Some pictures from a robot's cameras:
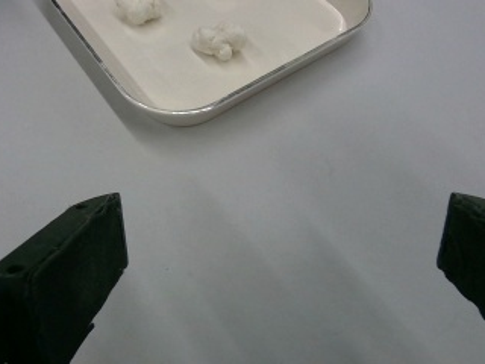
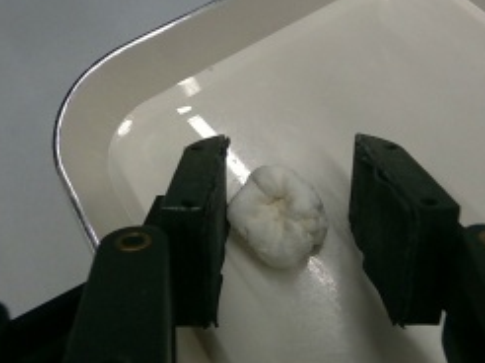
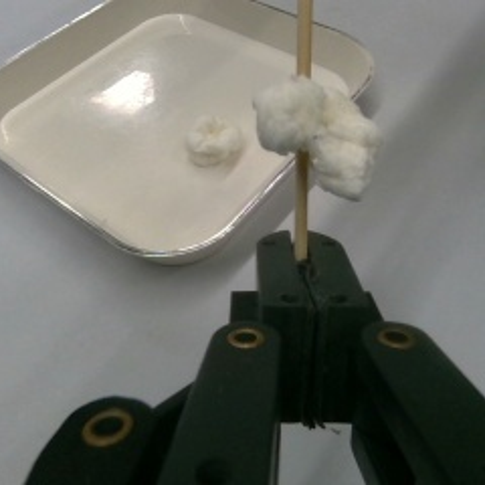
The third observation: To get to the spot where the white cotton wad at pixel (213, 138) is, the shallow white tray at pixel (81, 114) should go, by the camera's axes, 7 centimetres to the right, 2 centimetres down and 3 centimetres back.
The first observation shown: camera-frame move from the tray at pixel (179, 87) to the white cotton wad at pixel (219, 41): 2 centimetres to the right, 2 centimetres up and 0 centimetres forward
